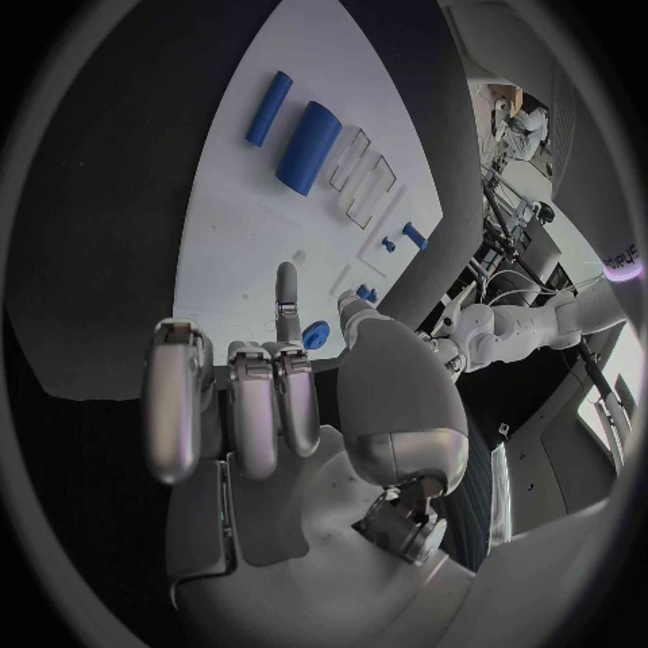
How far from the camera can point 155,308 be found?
6.26 inches

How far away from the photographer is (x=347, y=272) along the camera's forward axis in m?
0.275

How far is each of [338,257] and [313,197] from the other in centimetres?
8.5

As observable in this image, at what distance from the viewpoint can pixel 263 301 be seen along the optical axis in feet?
0.757

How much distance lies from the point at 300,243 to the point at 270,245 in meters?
0.037

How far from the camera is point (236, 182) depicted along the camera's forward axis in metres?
0.132

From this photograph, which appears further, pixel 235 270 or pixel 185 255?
pixel 235 270

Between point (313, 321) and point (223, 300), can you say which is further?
point (313, 321)

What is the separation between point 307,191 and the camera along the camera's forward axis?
0.455ft

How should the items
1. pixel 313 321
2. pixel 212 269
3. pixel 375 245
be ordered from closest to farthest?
pixel 212 269, pixel 375 245, pixel 313 321

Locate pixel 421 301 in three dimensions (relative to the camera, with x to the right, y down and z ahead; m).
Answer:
(0.338, -0.059, 0.546)

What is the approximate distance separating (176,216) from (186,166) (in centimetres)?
3.8

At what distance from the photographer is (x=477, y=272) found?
3.578 feet

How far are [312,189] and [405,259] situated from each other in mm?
244

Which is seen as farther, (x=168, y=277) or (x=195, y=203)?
(x=168, y=277)

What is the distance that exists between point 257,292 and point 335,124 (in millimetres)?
166

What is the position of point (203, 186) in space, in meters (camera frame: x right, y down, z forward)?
(-0.098, -0.092, 0.118)

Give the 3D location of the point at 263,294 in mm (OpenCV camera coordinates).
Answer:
(-71, -29, 222)

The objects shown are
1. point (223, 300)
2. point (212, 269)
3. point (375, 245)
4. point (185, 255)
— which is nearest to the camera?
point (185, 255)

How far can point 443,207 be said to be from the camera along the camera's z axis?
0.947 ft

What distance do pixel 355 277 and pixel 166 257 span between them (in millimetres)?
262

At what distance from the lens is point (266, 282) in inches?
8.36

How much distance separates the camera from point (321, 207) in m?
0.188
